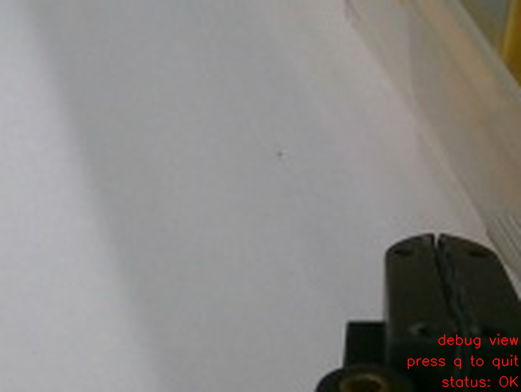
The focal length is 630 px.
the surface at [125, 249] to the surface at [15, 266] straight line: 3.6 cm
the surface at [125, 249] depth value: 20.9 cm
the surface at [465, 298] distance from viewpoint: 8.4 cm
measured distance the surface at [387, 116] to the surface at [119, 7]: 11.2 cm
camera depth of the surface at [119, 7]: 25.0 cm
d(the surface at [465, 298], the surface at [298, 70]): 14.9 cm
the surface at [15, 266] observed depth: 21.6 cm
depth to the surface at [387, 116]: 20.5 cm
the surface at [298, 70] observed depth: 22.0 cm
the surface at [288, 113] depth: 21.4 cm
